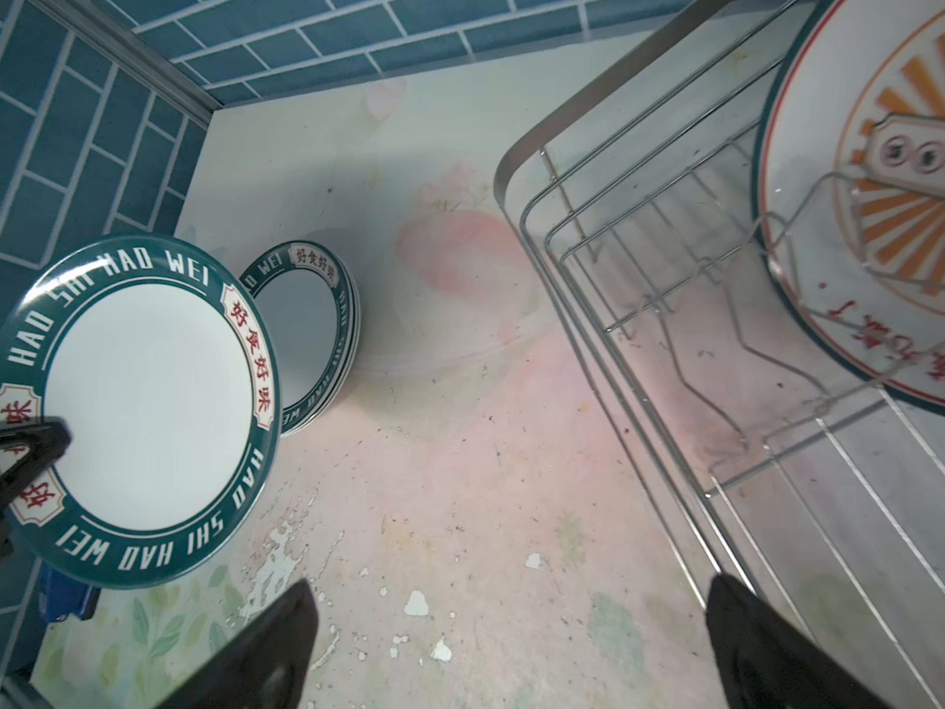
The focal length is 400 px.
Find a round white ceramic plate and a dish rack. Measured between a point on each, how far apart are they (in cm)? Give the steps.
Round white ceramic plate: at (133, 348), depth ≈ 22.3 cm
Dish rack: at (885, 515), depth ≈ 21.6 cm
Offset in the image plane ≈ 42.3 cm
Depth offset = 22.3 − 21.6 = 0.7 cm
Distance = √(offset in the image plane² + depth offset²) = √(42.3² + 0.7²) = 42.3 cm
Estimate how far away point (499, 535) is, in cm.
29.3
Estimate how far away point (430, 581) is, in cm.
30.6
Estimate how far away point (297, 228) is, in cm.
44.5
